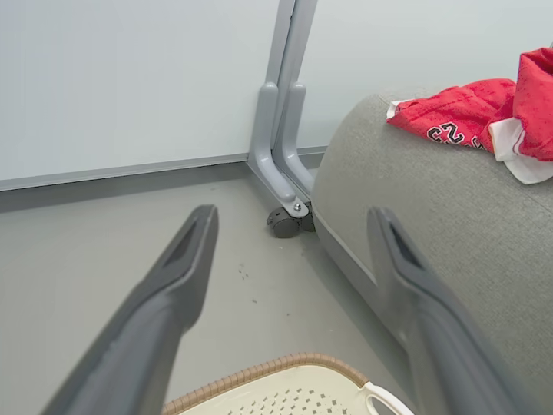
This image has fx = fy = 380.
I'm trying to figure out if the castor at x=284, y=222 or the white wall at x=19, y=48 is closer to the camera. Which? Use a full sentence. Checking the castor at x=284, y=222 against the white wall at x=19, y=48, the one with less depth is the white wall.
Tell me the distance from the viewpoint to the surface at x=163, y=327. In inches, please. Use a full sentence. In camera coordinates, the surface at x=163, y=327 has a depth of 2.8 in.
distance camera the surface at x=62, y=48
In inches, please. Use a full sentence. From the lens, the surface at x=62, y=48 is about 20.1 in away.
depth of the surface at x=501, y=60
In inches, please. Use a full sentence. The surface at x=501, y=60 sits 41.5 in from the camera.
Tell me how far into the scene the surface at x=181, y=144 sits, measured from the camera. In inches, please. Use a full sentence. The camera sees the surface at x=181, y=144 at a depth of 27.8 in.
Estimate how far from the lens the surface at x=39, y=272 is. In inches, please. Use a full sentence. In camera coordinates, the surface at x=39, y=272 has a depth of 22.0 in.
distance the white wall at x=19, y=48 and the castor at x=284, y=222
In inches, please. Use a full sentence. The distance separating the white wall at x=19, y=48 and the castor at x=284, y=222 is roughly 19.0 in.
